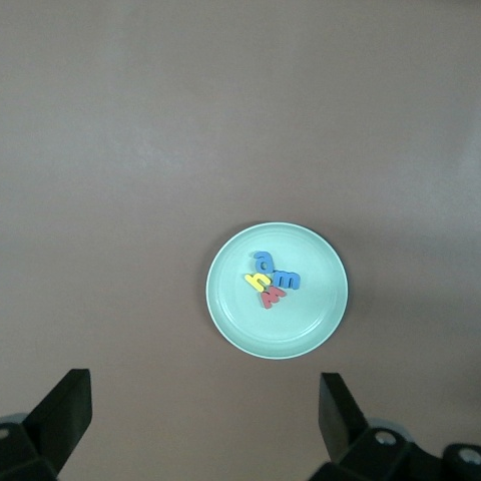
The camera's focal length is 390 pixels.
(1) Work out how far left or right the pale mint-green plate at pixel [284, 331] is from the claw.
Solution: right 90 mm
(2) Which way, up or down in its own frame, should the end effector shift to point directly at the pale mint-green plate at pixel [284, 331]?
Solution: down
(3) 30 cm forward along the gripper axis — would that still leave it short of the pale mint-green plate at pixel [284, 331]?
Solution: yes
